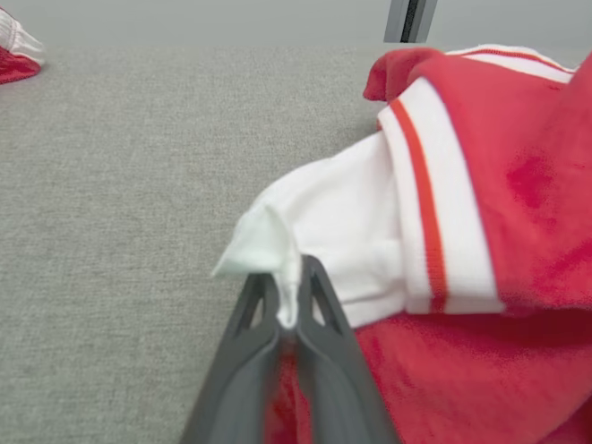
From the camera's viewpoint, the farther of pixel x=138, y=200 and pixel x=92, y=123 is pixel x=92, y=123.
The camera's distance to pixel x=7, y=33 comes out to 28.5 centimeters.
The front-to-back separation from pixel x=169, y=422 back to pixel x=194, y=211 is 7.1 centimeters.
The straight-line distance between pixel x=210, y=293 and pixel x=169, y=422 is 4.9 centimeters.
From the lens, pixel x=210, y=293 is about 15.7 centimeters away.
The distance between the lens and pixel x=248, y=0 is 64.4 centimeters.
Pixel x=248, y=0 and pixel x=194, y=211 sit about 54.6 centimeters from each other.
As the crow flies, pixel x=7, y=33 to pixel x=92, y=123 is 10.4 centimeters.
